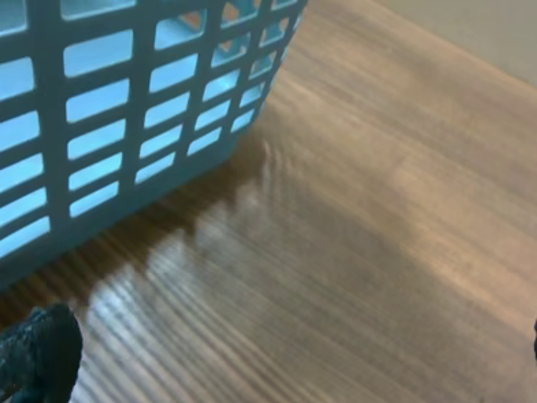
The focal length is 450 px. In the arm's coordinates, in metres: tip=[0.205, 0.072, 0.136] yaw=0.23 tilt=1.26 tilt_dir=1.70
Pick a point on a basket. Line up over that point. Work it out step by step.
Basket: at (65, 84)
Where the gripper would land: below the picture
Error right in the picture ≈ -0.081 m
Error up in the picture ≈ 0.084 m
Picture right, in the arm's axes = (cos(yaw), sin(yaw)) = (cos(0.23), sin(0.23)) = (0.974, 0.228)
Picture up, in the arm's axes = (-sin(yaw), cos(yaw)) = (-0.228, 0.974)
Move = error right * picture right + error up * picture up = -0.081 * (0.974, 0.228) + 0.084 * (-0.228, 0.974) = (-0.098, 0.063) m
New position = tip + move = (0.205, 0.072) + (-0.098, 0.063) = (0.107, 0.135) m
Distance to move = sqrt((-0.098)^2 + 0.063^2) = 0.117 m
Already lined up (within 0.02 m)? 0.117 >= 0.02, so no
